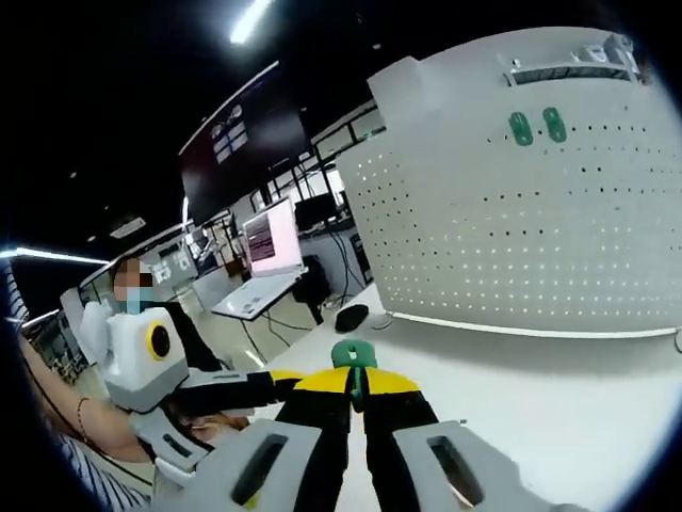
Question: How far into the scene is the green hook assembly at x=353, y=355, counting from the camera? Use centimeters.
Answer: Approx. 11.8 centimeters.

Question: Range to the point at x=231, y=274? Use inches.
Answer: Approx. 159.5 inches.

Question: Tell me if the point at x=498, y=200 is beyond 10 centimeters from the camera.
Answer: Yes.

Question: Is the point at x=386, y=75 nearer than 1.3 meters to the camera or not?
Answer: No.

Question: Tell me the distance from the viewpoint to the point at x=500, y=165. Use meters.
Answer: Approx. 0.232 meters.

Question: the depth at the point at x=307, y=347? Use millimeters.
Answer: Approx. 503 millimeters.

